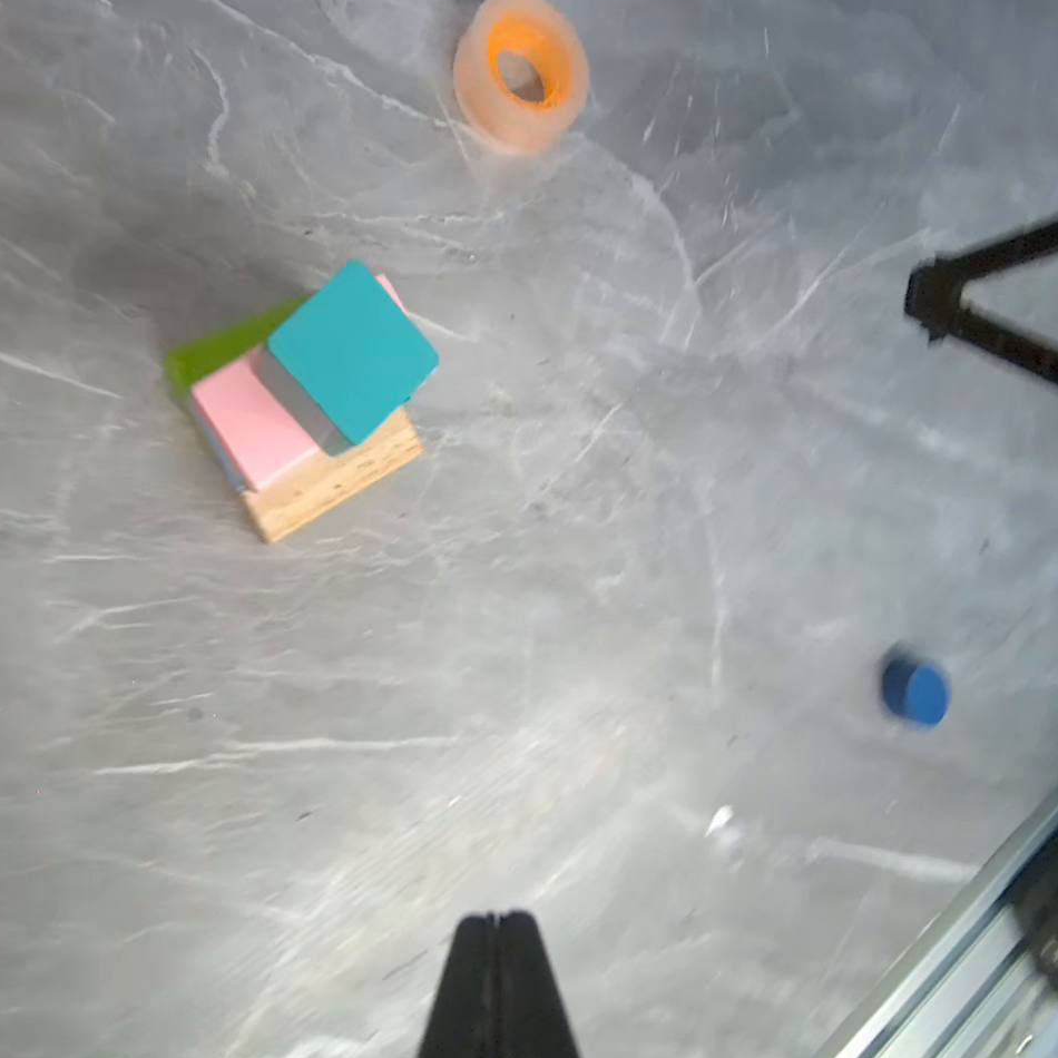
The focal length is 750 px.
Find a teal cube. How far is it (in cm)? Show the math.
Position in the image: (350, 345)
Opposite edges: (306, 395), (404, 311)
Apparent span = sqrt((404 - 306)**2 + (395 - 311)**2) = 129 px
Physical span ~ 3.0 cm
Depth = focal length * physical span / apparent span = 750 * 3.0 / 129 = 17.4 cm
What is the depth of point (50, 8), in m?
0.245
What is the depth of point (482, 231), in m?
0.300
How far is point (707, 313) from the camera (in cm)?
34.1
